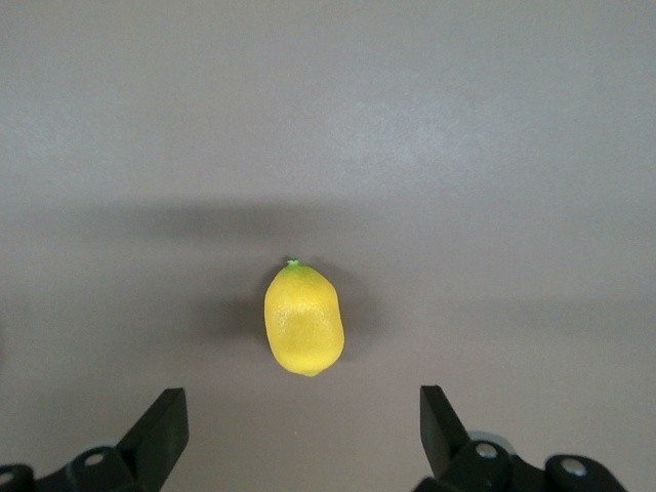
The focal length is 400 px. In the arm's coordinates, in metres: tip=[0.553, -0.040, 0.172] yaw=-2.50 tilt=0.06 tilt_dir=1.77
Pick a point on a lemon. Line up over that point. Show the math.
Lemon: at (301, 306)
Where the gripper would land: (318, 296)
Offset right in the image ≈ -0.012 m
Offset up in the image ≈ -0.006 m
Image right, in the arm's axes = (cos(yaw), sin(yaw)) = (cos(-2.50), sin(-2.50)) = (-0.801, -0.598)
Image up, in the arm's axes = (-sin(yaw), cos(yaw)) = (0.598, -0.801)
Move = offset right × image right + offset up × image up = -0.012 × (-0.801, -0.598) + (-0.006) × (0.598, -0.801) = (0.006, 0.012) m
New position = tip + move = (0.553, -0.040) + (0.006, 0.012) = (0.559, -0.028) m
Distance to move = √(0.006² + 0.012²) = 0.013 m
Lined up before moving (within 0.02 m)? 0.013 < 0.02, so yes
